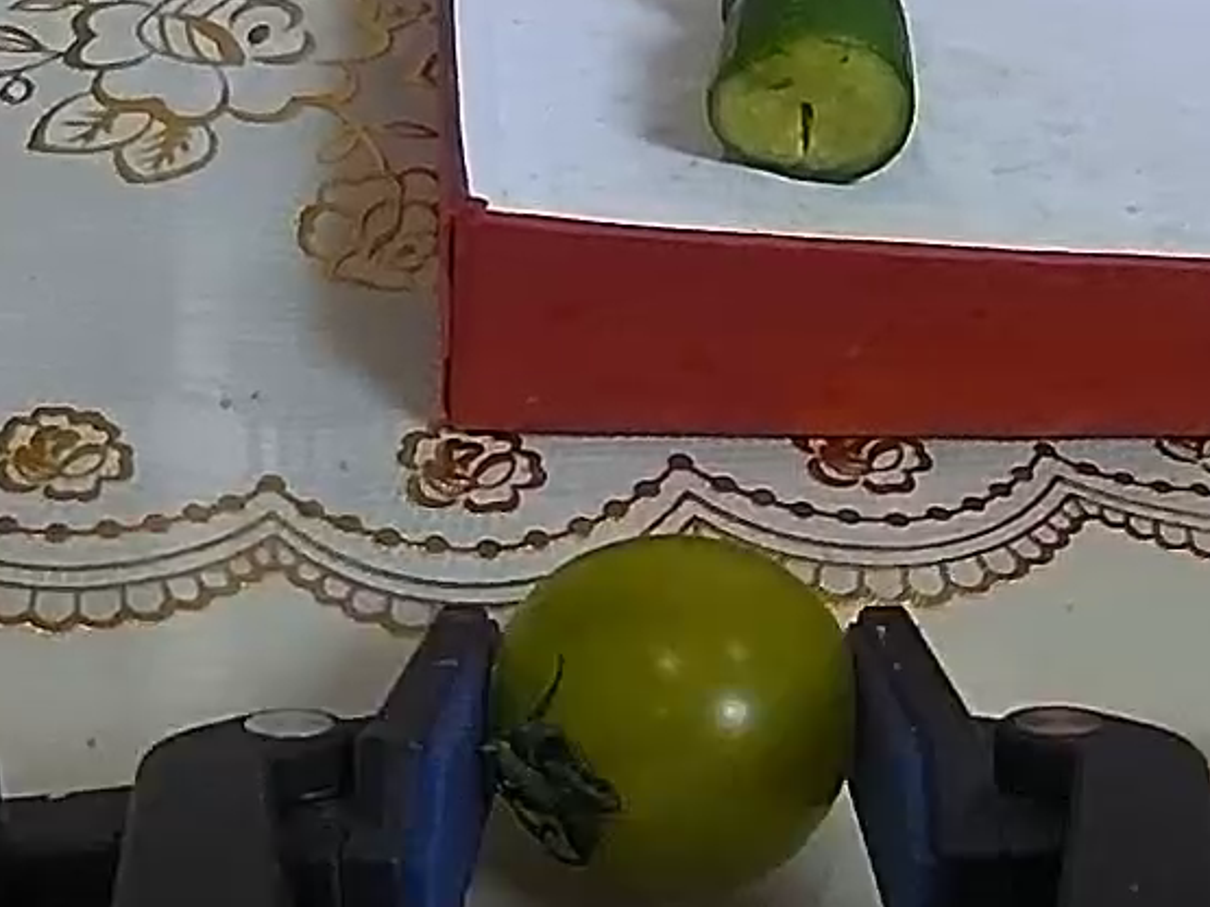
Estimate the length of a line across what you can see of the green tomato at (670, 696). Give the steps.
Real size ≈ 3.1 cm
Opposite edges: (670, 535), (670, 895)
Size in pixels = 895 - 535 = 360 px
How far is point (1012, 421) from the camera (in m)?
0.221
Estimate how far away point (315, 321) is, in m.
0.226
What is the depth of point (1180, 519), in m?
0.214
